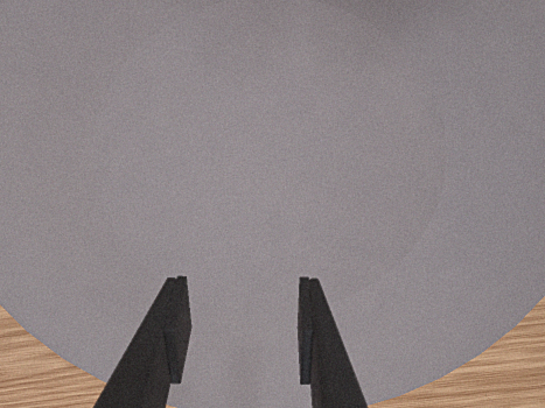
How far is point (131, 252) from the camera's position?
8.88 inches

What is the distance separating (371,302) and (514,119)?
0.334 feet

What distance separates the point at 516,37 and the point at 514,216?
0.072 m

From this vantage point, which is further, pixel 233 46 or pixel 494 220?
pixel 494 220

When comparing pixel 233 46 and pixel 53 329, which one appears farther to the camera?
pixel 53 329

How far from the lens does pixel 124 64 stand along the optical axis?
0.601ft

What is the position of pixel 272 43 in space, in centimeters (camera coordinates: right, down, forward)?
(0.0, -5.6, 18.0)

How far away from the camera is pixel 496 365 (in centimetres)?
26.9

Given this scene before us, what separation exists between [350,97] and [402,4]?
0.119 feet

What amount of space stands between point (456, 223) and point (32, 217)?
0.175 meters

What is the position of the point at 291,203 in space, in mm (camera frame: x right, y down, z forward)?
(8, 0, 213)

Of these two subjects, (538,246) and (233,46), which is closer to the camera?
(233,46)

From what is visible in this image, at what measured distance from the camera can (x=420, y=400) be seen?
283 millimetres

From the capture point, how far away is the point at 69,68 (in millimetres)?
179

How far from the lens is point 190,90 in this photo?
7.41 inches

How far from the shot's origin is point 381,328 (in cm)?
24.0

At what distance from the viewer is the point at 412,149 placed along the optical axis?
20.1cm
